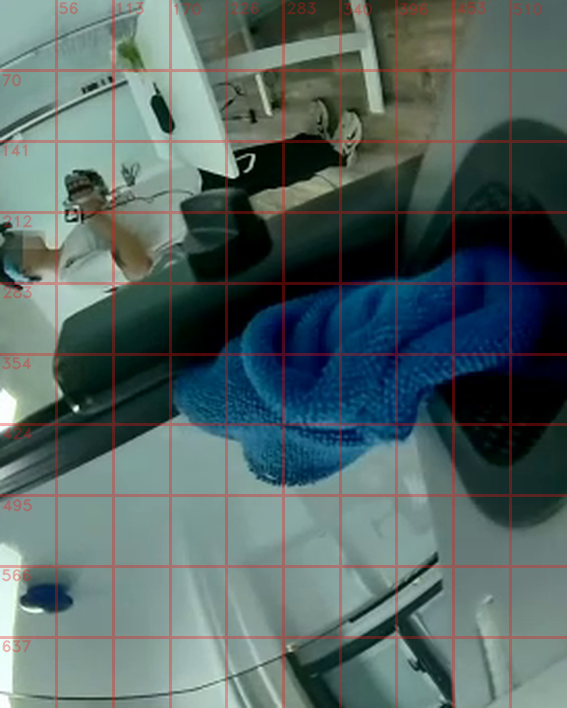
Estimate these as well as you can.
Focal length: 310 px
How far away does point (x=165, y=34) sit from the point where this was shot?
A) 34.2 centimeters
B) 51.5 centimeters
B)

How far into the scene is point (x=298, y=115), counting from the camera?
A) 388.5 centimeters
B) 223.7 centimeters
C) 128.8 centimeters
C)

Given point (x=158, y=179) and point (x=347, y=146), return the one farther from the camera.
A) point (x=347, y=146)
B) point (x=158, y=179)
A)

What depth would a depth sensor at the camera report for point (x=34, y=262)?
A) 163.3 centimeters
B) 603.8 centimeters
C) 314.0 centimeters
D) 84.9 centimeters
D)

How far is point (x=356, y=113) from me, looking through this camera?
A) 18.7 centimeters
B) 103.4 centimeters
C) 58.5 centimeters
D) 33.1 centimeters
B)

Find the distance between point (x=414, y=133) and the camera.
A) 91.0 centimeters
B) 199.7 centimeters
A)

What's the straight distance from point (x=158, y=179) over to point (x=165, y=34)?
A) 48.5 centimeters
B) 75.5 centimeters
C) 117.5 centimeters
A)

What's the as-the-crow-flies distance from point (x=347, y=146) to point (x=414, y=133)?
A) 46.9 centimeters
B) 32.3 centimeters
B)

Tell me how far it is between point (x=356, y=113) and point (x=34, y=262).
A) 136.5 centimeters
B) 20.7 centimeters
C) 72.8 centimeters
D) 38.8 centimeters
A)

